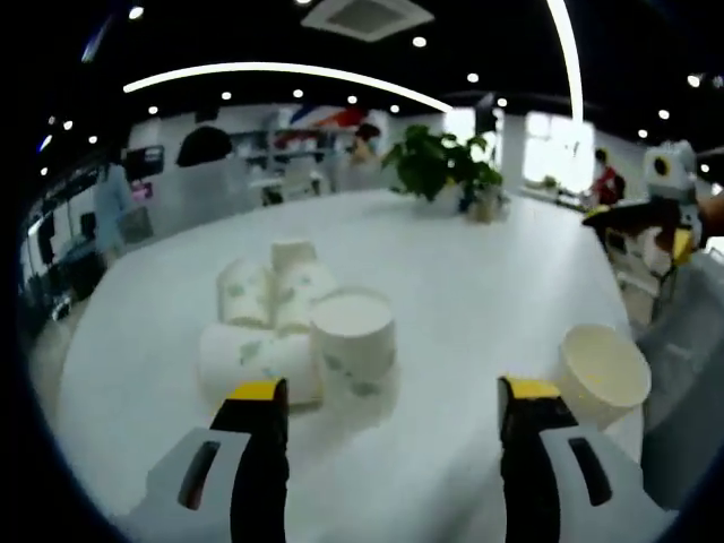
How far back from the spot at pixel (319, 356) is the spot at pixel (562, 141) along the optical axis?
The spot at pixel (562, 141) sits 327.4 cm further back.

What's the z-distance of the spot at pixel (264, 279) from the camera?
It's about 23.2 cm away.

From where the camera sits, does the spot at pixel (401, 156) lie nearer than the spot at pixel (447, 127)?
Yes

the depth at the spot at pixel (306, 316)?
It's about 18.9 cm away.

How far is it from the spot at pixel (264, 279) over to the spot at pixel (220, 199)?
Around 84.3 cm, point to point.

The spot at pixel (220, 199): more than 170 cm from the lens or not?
No

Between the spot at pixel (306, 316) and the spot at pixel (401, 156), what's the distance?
66.1 cm or so.

